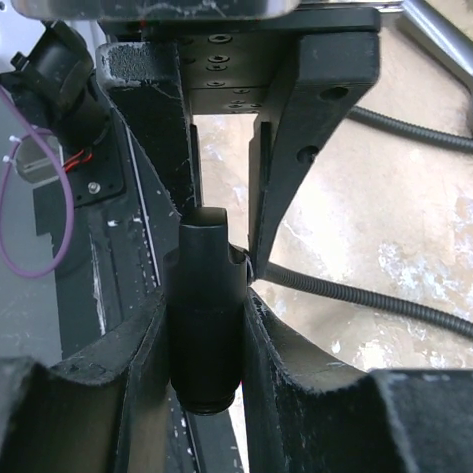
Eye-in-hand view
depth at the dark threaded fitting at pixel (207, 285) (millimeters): 109
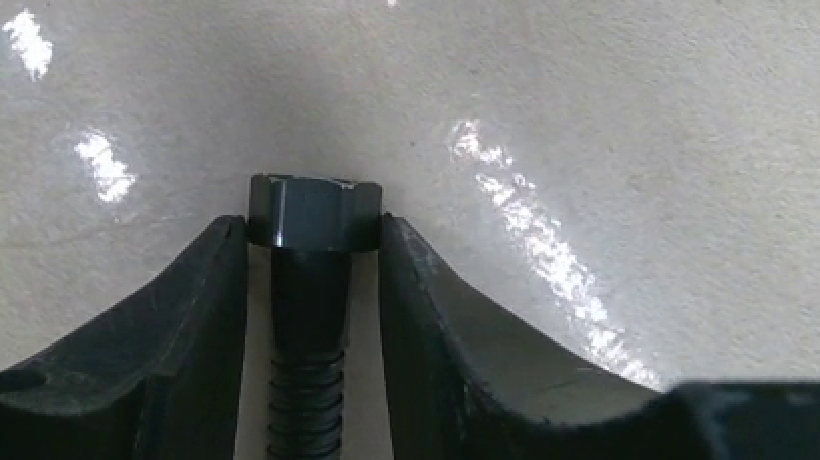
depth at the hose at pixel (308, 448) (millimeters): 142
